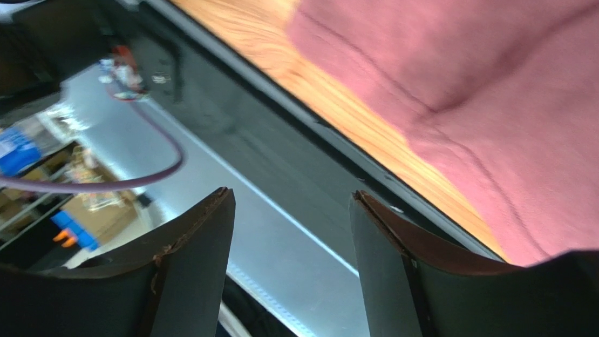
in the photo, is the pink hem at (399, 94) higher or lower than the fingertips Higher.
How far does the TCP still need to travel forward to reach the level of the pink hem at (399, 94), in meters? 0.053
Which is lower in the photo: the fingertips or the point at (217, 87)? The fingertips.
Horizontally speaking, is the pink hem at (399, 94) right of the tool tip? Yes.
